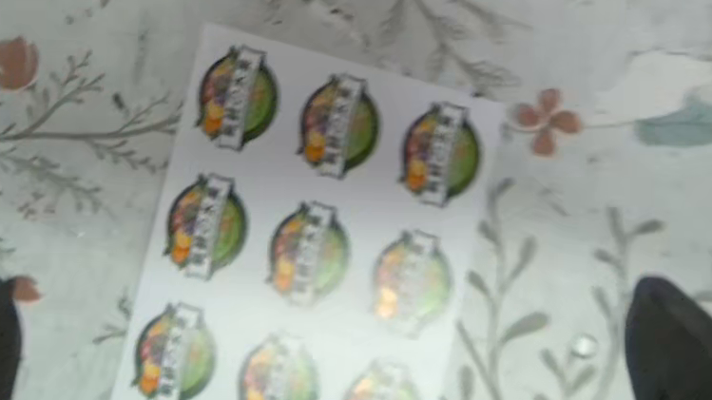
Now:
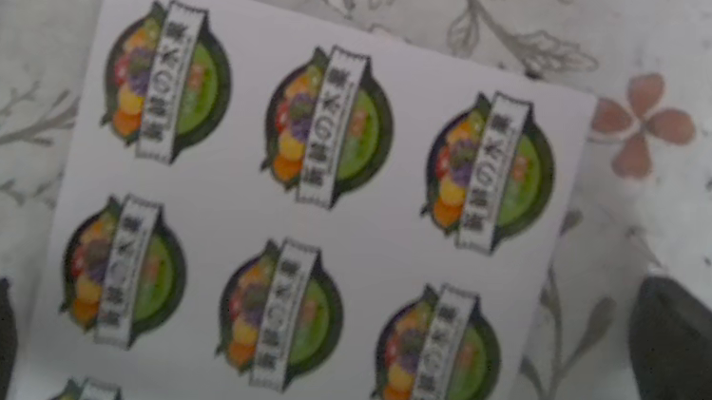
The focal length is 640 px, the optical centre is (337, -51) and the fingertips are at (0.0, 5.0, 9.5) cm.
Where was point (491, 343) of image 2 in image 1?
[447, 268]
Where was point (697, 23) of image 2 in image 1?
[578, 57]
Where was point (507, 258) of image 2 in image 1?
[454, 210]
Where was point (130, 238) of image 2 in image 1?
[212, 203]
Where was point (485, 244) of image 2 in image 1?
[440, 201]
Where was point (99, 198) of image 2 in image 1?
[192, 175]
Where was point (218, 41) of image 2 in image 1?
[270, 71]
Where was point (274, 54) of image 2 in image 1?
[305, 79]
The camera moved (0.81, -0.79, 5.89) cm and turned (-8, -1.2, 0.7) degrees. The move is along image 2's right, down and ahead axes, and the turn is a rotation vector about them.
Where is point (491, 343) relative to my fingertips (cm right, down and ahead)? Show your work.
In image 1: (447, 268)
Lens distortion: small
Without the rotation = (447, 268) rotated by (8, 1.2, -0.7) degrees = (457, 163)
Shift in y = 163 − 343 = -180 px
Pixels from centre = 163 − (-51) = 214 px
Depth = (focal length × move down − pixels from centre × move ahead) / shift = (640 × (-0.79) − 214 × 5.89) / (-180) = (-505.6 − 1260.46) / (-180) = -1766.06 / (-180) = 9.8 cm
Right of the camera ≈ 2.4 cm
Down from the camera ≈ 5.7 cm
Offset = (right, down, depth) − fingertips = (2.4, 5.7, 9.8) − (0.0, 5.0, 9.5) = (2.4, 0.7, 0.3) cm
Between the fingers? maybe
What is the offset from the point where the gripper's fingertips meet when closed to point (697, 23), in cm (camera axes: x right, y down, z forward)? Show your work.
In image 1: (578, 57)
Lens distortion: small
Without the rotation = (578, 57) rotated by (8, 1.2, -0.7) degrees = (591, -36)
Shift in x = 591 − 697 = -106 px
Pixels from centre = 591 − 337 = 254 px
Depth = (focal length × move right − pixels from centre × move ahead) / shift = (640 × 0.81 − 254 × 5.89) / (-106) = (518.4 − 1496.06) / (-106) = -977.66 / (-106) = 9.2 cm
Right of the camera = (x − centre x) × depth / focal length = (697 − 337) × 9.2 / 640 = 5.2 cm
Down from the camera = (y − centre y) × depth / focal length = (23 − (-51)) × 9.2 / 640 = 1.1 cm
Offset = (right, down, depth) − fingertips = (5.2, 1.1, 9.2) − (0.0, 5.0, 9.5) = (5.2, -3.9, -0.3) cm
Between the fingers? no
